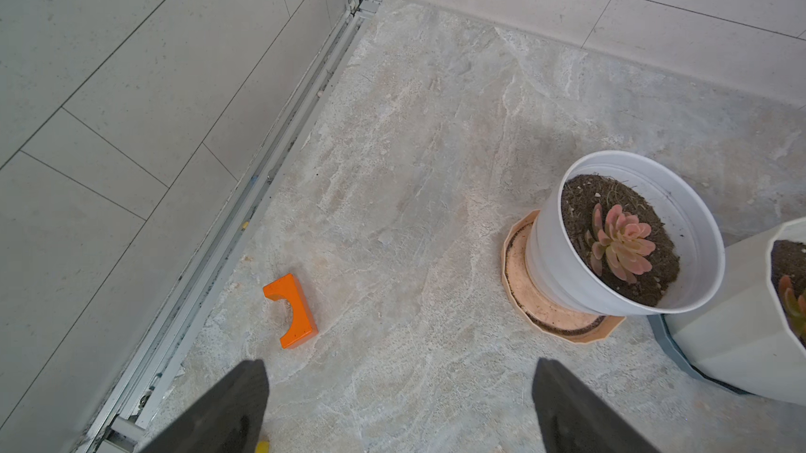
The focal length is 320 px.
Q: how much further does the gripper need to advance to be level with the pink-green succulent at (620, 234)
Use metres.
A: 0.159 metres
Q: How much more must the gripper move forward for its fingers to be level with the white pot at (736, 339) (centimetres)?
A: 11.3 centimetres
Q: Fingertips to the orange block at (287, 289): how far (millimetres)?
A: 243 millimetres
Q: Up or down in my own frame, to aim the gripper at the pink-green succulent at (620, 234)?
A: Down
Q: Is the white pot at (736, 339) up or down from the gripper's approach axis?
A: Down
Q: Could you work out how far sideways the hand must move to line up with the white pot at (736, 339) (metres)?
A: Right 0.269 metres
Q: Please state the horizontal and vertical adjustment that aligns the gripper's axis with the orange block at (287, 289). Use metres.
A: Left 0.111 metres, down 0.131 metres
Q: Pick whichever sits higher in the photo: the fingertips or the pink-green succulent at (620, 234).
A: The pink-green succulent at (620, 234)
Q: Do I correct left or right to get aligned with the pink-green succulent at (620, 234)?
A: Right
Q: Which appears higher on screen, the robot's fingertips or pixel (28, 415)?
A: The robot's fingertips
